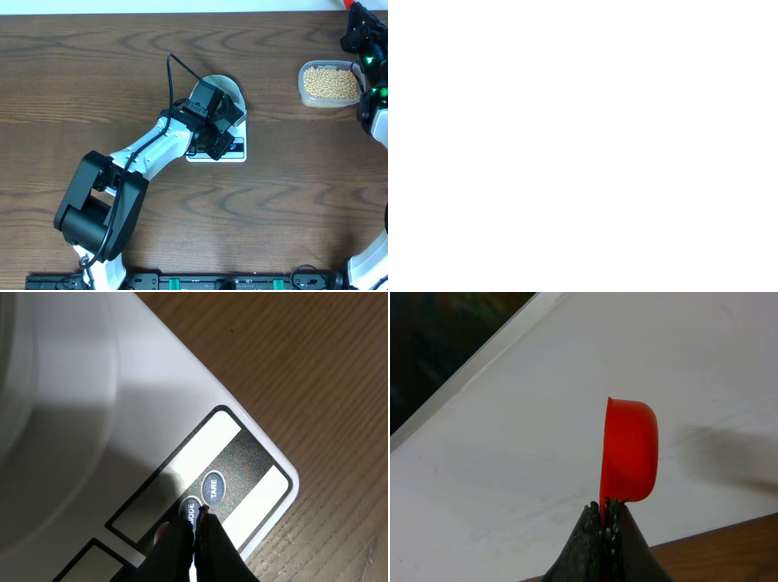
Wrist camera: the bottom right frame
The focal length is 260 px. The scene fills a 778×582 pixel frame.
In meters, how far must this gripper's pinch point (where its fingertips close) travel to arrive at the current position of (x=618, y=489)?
0.018

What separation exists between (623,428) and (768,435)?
245 mm

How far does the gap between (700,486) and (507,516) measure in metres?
0.319

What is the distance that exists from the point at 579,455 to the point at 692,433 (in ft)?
0.475

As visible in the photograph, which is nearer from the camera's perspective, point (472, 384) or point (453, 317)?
point (472, 384)

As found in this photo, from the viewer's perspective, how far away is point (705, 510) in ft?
1.135

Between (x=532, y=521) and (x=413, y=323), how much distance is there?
1585 millimetres

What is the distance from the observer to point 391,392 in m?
1.355

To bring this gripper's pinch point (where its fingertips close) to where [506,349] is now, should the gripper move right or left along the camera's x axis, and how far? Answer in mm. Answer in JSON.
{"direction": "left", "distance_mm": 94}

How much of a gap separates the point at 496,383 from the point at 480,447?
0.112 metres

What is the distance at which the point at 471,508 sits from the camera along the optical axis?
1.559 ft

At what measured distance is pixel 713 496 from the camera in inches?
13.03

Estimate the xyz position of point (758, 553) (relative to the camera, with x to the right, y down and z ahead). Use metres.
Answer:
(0.207, 0.139, 0.296)

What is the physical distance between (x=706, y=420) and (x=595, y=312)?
164 millimetres

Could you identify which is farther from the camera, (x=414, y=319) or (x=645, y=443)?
(x=414, y=319)

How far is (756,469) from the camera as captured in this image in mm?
295

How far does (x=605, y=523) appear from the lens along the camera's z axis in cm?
8.6

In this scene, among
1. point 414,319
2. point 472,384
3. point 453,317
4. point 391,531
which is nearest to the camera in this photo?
point 472,384

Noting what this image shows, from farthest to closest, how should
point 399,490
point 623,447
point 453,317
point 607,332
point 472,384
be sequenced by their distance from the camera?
point 453,317 > point 399,490 > point 472,384 > point 607,332 > point 623,447

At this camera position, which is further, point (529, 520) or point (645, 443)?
point (529, 520)

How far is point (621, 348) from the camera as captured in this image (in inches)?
10.50

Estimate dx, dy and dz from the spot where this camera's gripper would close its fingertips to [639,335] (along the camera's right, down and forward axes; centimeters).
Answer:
(4.9, -13.5, 16.1)

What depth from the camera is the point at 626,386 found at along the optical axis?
286 millimetres

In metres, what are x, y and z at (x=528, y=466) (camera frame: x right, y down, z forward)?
(-0.079, 0.043, 0.386)

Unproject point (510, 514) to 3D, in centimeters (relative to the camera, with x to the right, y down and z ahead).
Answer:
(-12.5, 13.3, 45.7)

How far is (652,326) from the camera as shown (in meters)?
0.248

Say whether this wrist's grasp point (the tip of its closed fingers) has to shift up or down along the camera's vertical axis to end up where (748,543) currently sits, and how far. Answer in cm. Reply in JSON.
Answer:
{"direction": "down", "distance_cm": 10.0}
